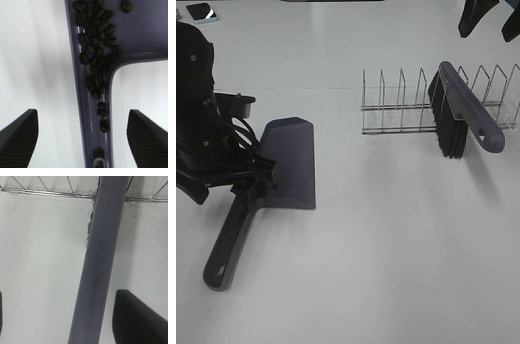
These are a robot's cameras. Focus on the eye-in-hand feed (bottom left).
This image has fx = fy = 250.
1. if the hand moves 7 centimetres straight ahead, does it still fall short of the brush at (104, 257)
yes
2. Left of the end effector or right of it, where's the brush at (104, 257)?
right
